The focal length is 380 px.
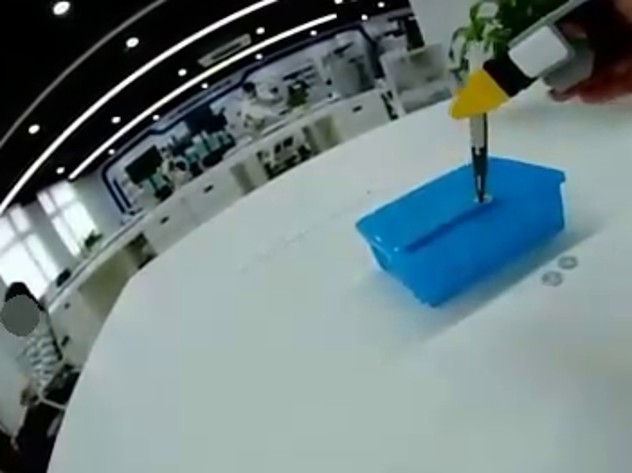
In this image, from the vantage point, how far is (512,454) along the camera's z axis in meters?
0.15

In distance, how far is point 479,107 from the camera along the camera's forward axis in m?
0.21

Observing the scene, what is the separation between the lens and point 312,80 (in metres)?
5.48

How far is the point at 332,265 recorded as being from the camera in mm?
439

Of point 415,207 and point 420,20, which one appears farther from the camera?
point 420,20

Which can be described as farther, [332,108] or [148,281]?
[332,108]

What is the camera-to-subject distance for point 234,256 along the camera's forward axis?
2.169 feet

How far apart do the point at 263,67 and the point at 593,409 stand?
5.96m

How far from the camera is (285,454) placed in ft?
0.76

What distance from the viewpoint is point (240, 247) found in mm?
689

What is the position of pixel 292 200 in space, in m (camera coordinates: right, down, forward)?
(-0.050, -0.075, 0.789)

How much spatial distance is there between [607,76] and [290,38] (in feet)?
19.39

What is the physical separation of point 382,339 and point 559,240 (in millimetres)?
177

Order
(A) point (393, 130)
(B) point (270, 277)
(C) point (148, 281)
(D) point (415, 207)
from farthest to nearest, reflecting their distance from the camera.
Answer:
(A) point (393, 130)
(C) point (148, 281)
(B) point (270, 277)
(D) point (415, 207)

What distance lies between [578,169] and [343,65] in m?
3.13

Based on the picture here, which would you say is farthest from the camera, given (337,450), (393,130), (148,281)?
(393,130)

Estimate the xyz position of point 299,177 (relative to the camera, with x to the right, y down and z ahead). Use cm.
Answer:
(-4.6, -15.0, 96.2)

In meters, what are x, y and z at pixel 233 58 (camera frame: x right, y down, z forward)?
(-1.408, -2.712, 5.276)

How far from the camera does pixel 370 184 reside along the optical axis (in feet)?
2.10

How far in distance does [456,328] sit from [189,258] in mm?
711

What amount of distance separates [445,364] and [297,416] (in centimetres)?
11.6

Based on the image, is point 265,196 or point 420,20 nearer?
point 265,196

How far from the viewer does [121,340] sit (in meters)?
0.66
